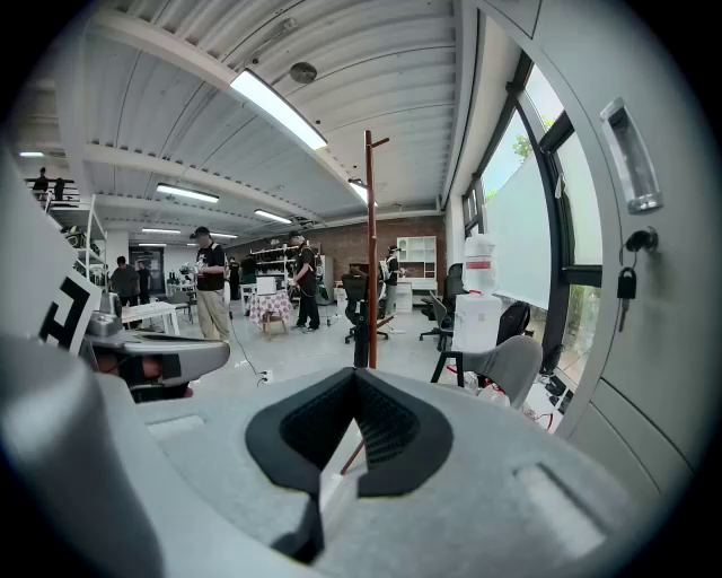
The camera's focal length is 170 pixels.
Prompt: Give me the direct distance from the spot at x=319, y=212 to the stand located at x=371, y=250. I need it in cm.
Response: 471.2

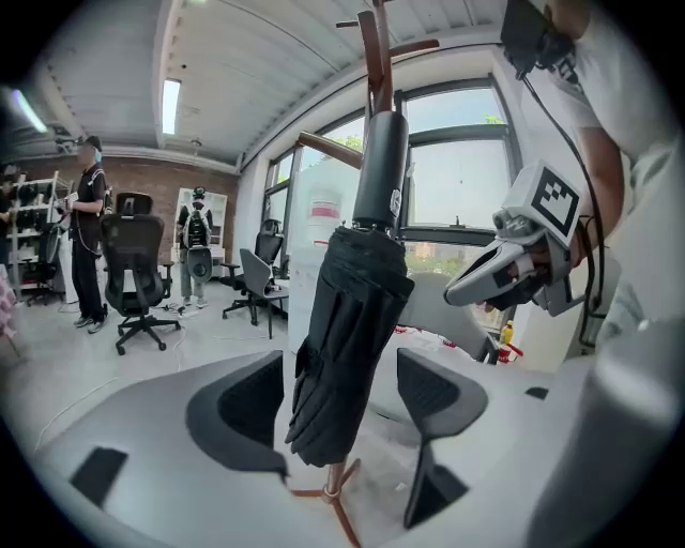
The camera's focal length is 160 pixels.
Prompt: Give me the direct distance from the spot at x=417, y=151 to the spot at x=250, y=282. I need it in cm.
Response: 184.1

